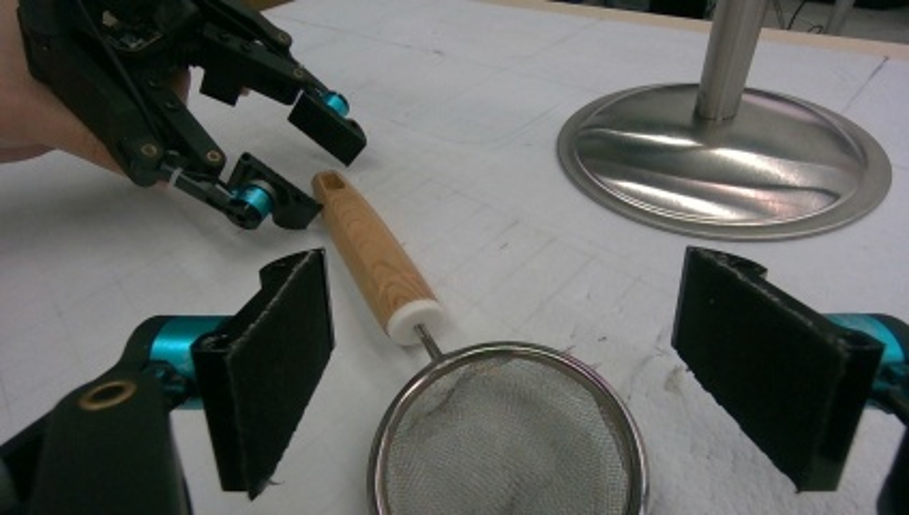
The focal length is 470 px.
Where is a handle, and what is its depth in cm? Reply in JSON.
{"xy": [393, 284], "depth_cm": 15.8}
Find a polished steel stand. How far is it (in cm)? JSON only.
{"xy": [717, 159], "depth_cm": 20.8}
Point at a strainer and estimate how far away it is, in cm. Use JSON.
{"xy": [509, 436], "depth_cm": 13.6}
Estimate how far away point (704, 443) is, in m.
0.13
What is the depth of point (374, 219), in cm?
19.3
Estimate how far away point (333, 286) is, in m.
0.19
